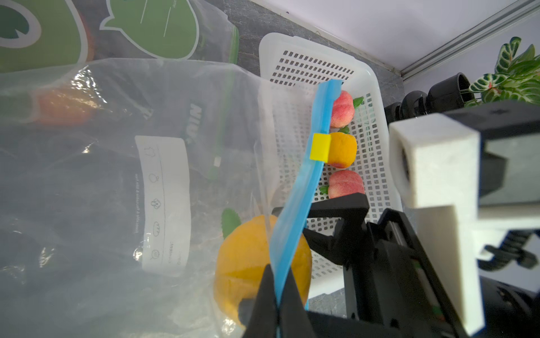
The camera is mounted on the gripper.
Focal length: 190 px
* **the spot at pixel (x=318, y=69) / the white basket at (x=292, y=42) distance (inches):** 3.1
* **measured distance the spot at pixel (x=255, y=281) to the spot at pixel (x=144, y=27) (inches):** 11.7
* **camera range to the spot at pixel (x=395, y=261) (inches):** 3.8
